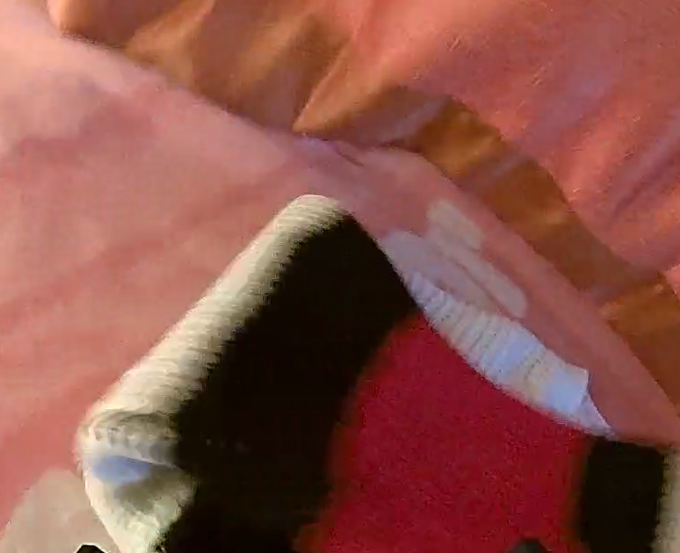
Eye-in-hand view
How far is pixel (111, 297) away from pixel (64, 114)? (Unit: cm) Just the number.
11.5
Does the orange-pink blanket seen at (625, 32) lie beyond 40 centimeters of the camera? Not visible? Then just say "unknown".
no
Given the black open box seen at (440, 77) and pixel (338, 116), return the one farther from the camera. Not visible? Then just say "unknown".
unknown
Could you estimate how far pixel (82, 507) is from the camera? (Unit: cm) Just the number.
15.8
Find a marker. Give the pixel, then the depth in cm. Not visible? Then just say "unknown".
unknown
